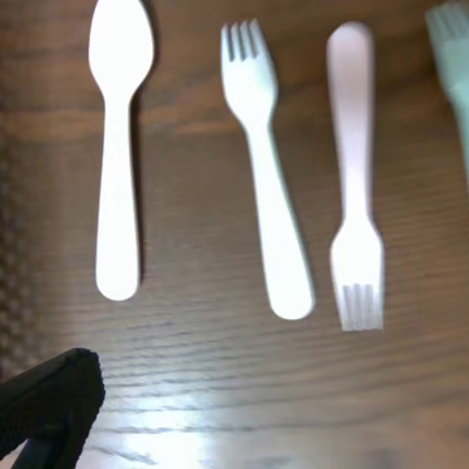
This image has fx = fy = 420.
Question: From the camera's own point of view, is the white spoon at <121, 47> toward its left or right? Answer in JSON.
Answer: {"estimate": "left"}

Question: From the camera's view, is the claim 'the utensil at <356, 246> is not left of the fork at <463, 52>' mistaken? Answer in JSON.
Answer: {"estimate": "yes"}

Question: A vertical line sweeps across the photo from right to left. Which does it reach last, the fork at <463, 52> or the utensil at <356, 246>? Answer in JSON.
Answer: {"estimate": "the utensil"}

Question: Suppose the image is a map with north at the bottom. Is the utensil at <356, 246> north of the fork at <463, 52>? Answer in JSON.
Answer: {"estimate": "yes"}

